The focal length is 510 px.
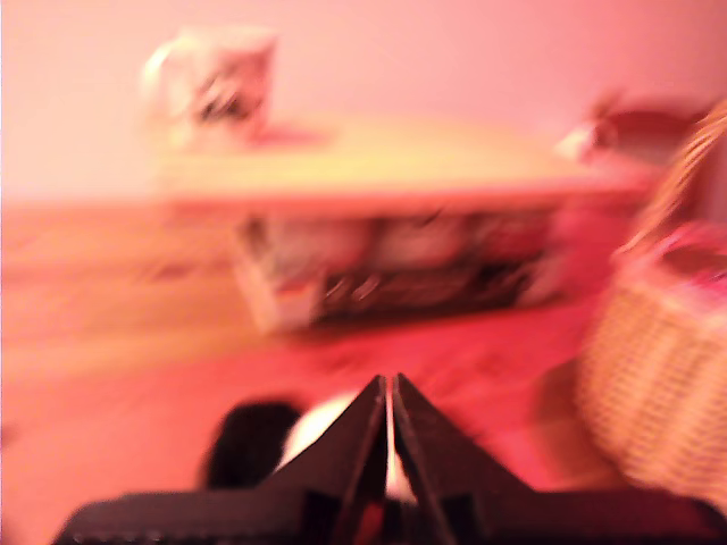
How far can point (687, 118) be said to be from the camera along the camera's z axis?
3.413ft

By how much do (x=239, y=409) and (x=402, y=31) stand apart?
607 mm

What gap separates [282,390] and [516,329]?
0.238m

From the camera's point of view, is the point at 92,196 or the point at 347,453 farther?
the point at 92,196

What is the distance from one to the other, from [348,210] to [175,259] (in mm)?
263

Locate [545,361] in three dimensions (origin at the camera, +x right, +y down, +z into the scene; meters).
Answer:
(0.150, 0.070, 0.457)

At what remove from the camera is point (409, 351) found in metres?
0.447

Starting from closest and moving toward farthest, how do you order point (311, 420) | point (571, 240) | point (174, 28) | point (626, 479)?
point (311, 420)
point (626, 479)
point (174, 28)
point (571, 240)

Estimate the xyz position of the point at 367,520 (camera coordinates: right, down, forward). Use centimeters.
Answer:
(-0.2, 4.5, 9.7)

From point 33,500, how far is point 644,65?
1.064 meters

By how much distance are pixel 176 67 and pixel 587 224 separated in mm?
632

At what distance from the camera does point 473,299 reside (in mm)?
524

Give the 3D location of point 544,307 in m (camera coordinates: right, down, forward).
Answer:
(0.178, 0.026, 0.544)

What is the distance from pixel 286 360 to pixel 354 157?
7.31 inches

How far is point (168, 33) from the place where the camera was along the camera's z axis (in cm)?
60.7

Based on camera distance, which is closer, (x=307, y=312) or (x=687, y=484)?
(x=687, y=484)

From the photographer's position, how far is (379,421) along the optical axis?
0.352ft

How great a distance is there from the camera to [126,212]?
649 millimetres

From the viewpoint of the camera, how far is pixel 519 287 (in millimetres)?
540

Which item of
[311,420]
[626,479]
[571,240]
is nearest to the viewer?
[311,420]

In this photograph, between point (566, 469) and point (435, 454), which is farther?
point (566, 469)

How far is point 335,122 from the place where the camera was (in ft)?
1.894

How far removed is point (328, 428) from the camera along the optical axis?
10.1 cm
